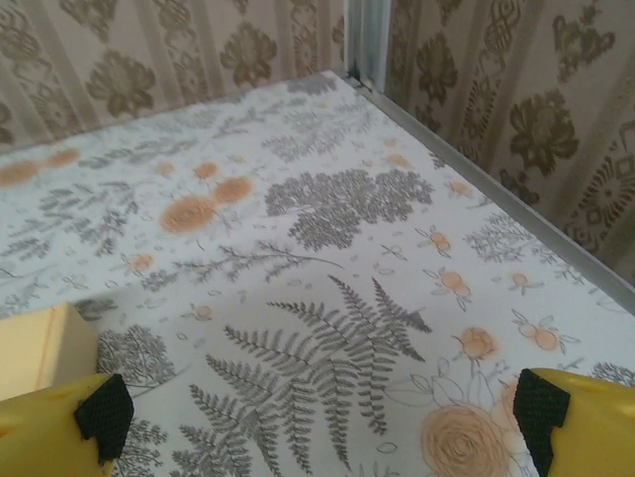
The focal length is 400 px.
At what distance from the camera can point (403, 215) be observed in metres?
0.294

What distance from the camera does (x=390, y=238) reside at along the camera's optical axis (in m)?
0.278

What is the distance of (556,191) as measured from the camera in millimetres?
328

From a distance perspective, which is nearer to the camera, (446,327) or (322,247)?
(446,327)

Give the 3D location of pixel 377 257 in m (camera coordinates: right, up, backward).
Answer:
(0.040, -0.013, -0.266)

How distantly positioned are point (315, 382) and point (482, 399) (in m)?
0.085

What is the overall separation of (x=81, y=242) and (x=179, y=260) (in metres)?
0.080

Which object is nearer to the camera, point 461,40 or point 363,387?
point 363,387

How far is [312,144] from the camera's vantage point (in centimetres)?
36.4

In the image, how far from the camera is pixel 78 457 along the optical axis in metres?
0.075

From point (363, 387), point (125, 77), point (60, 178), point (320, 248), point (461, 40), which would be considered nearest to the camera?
point (363, 387)

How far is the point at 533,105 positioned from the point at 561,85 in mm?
29

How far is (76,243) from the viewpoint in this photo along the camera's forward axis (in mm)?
287

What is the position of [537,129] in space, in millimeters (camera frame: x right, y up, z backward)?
(182, 91, -324)

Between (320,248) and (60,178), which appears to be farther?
(60,178)

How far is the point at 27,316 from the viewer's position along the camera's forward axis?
0.194 metres

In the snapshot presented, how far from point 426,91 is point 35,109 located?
410 mm

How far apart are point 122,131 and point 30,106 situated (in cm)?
9.4

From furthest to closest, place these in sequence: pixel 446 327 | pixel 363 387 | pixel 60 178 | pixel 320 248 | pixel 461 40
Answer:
pixel 461 40 > pixel 60 178 > pixel 320 248 > pixel 446 327 > pixel 363 387

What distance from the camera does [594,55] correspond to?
0.263m

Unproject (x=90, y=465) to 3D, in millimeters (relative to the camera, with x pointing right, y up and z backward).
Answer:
(-45, -45, -78)

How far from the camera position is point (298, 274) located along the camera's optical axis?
0.850 feet

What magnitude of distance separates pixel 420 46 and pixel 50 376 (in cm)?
43.3
